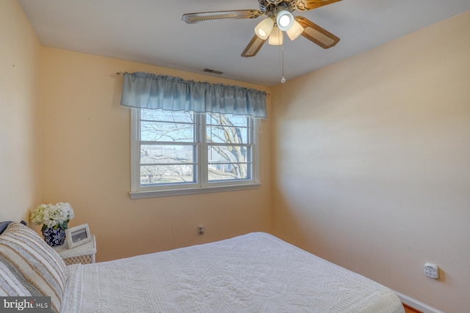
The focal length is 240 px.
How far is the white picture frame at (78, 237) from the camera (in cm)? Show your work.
Opposite edges: (66, 239), (90, 232)
Real span ~ 21.2 cm
Span in the image = sqrt((90 - 66)**2 + (239 - 232)**2) = 25 px
Depth = focal length * real span / span in the image = 240 * 21.2 / 25 = 203.5 cm
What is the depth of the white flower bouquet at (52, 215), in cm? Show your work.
Opposite edges: (31, 213), (74, 216)
Real span ~ 34.1 cm
Span in the image = sqrt((74 - 31)**2 + (216 - 213)**2) = 43 px
Depth = focal length * real span / span in the image = 240 * 34.1 / 43 = 190.3 cm
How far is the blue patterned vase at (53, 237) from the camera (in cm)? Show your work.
Opposite edges: (42, 234), (65, 234)
Real span ~ 19.2 cm
Span in the image = 65 - 42 = 23 px
Depth = focal length * real span / span in the image = 240 * 19.2 / 23 = 200.3 cm
